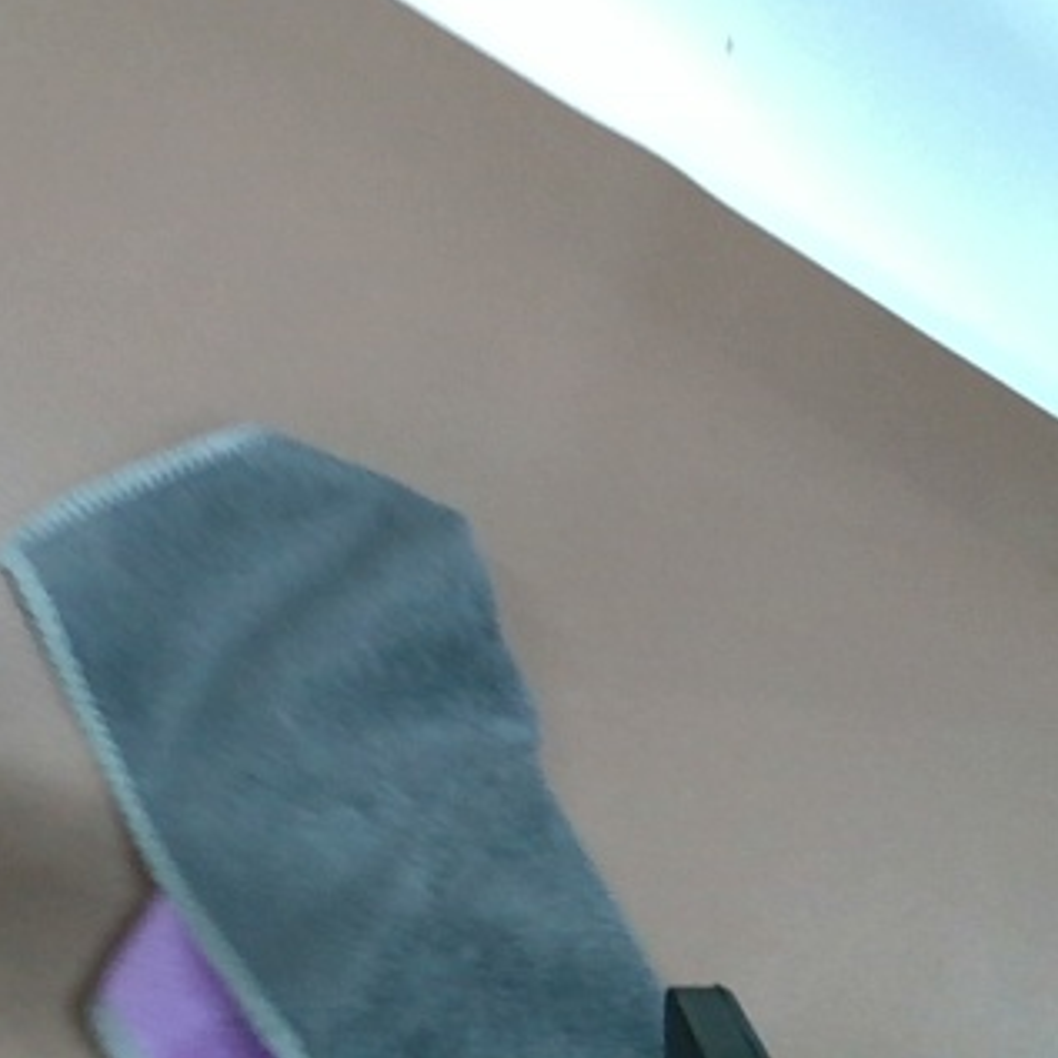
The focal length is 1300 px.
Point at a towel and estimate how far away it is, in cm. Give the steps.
Location: (378, 1002)
Edges: (104, 974), (548, 790)
Size in the image = √((548 − 104)² + (974 − 790)²) = 481 px
True size ≈ 12.1 cm
Depth = focal length × true size / size in the image = 1300 × 12.1 / 481 = 32.7 cm
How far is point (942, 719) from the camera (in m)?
0.393
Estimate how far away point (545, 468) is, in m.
0.352
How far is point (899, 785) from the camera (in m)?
0.384
